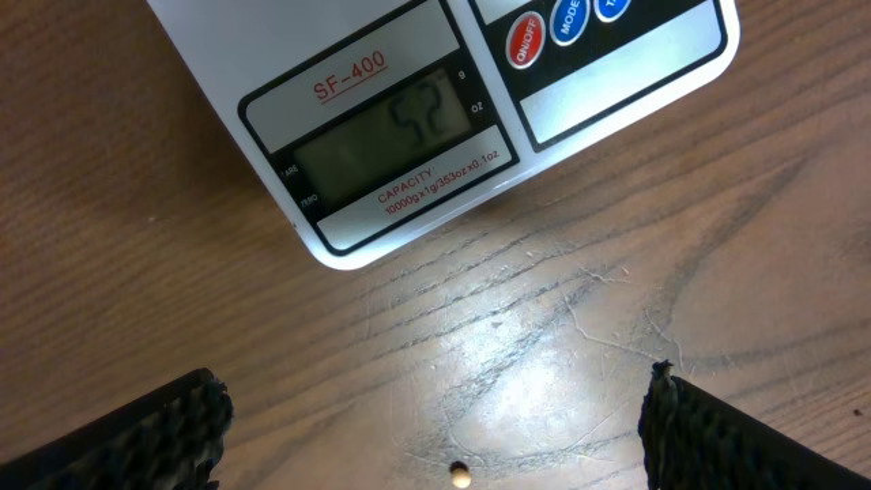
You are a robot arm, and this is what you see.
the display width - 2.1 centimeters.
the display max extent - 5.2 centimeters.
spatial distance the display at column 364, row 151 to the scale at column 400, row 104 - 1.8 centimeters.
